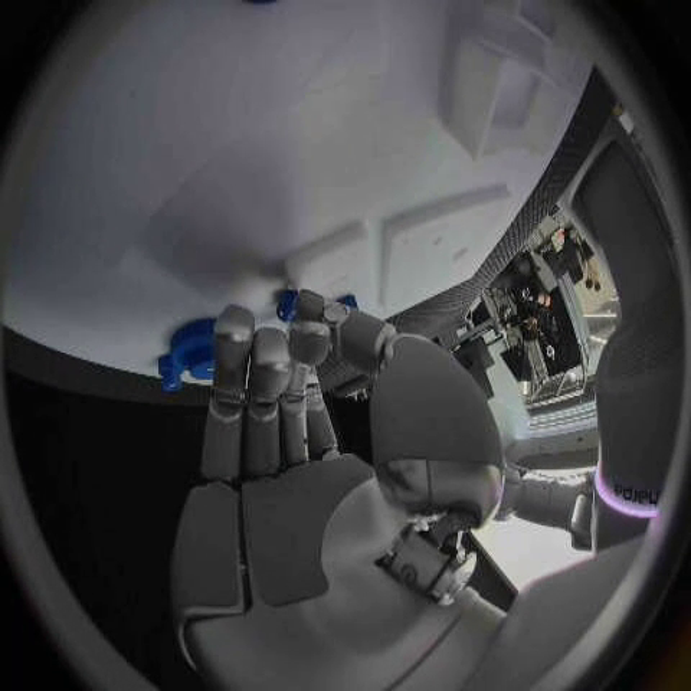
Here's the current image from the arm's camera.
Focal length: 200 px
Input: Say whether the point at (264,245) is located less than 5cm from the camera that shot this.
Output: No.
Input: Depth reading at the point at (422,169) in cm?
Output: About 8.0cm.
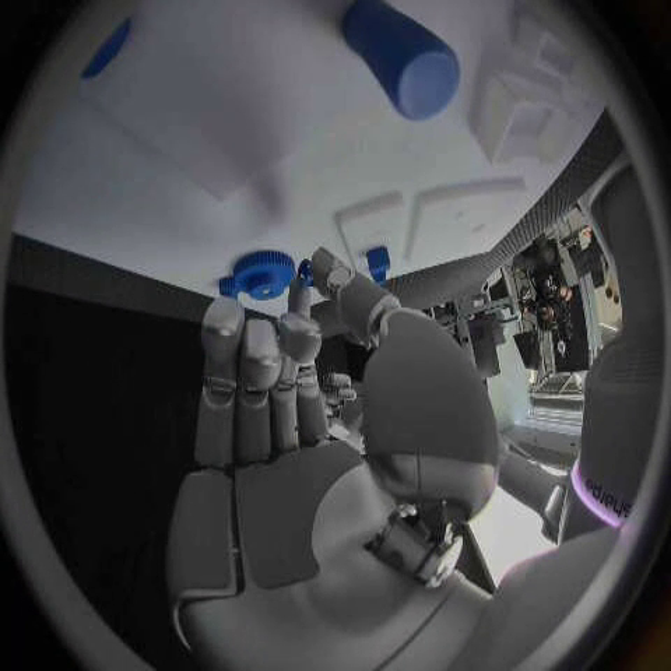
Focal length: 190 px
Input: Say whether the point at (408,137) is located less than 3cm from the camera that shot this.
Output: No.
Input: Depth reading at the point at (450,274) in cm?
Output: About 33.0cm.
